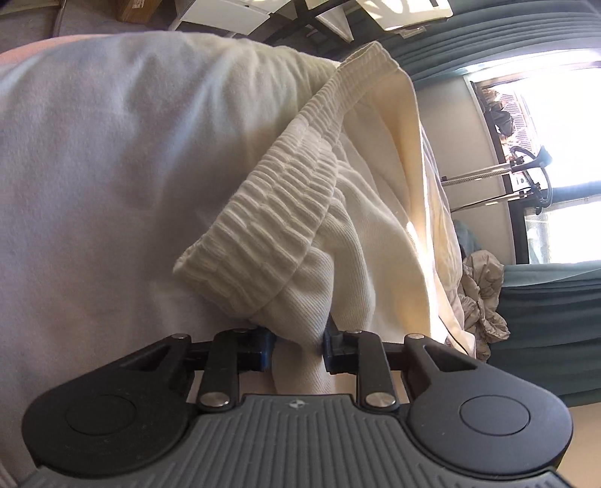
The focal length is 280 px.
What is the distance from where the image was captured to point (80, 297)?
87mm

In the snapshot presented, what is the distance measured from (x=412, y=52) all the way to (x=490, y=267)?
133.2cm

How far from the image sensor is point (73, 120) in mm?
82

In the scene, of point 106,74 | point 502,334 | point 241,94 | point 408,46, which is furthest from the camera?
point 408,46

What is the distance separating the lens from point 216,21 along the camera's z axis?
2.586 feet

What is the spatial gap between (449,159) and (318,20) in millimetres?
1108

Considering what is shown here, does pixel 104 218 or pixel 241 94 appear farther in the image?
pixel 241 94

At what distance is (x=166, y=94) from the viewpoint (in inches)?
4.58

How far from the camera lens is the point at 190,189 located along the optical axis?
0.132 meters

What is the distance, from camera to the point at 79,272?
0.288ft

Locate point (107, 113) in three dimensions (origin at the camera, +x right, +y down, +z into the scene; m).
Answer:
(-0.085, -0.062, 0.095)

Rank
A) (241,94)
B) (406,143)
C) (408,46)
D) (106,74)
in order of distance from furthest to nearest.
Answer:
(408,46) > (406,143) > (241,94) > (106,74)

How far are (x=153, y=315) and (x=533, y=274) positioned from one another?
6.102ft

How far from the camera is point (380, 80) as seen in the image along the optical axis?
0.249 m

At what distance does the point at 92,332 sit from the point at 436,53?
73.67 inches

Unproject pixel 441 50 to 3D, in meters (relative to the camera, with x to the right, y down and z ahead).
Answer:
(0.851, -1.181, 1.175)

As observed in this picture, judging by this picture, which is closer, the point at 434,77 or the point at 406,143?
the point at 406,143

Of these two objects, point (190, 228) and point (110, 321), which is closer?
point (110, 321)

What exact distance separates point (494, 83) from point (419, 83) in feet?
1.813

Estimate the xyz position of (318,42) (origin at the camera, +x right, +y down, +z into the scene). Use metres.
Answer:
(0.143, -1.408, 1.524)

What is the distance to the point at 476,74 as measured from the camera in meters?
1.190

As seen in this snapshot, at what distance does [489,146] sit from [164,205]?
178.9cm

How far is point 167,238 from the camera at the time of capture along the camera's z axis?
0.397 feet
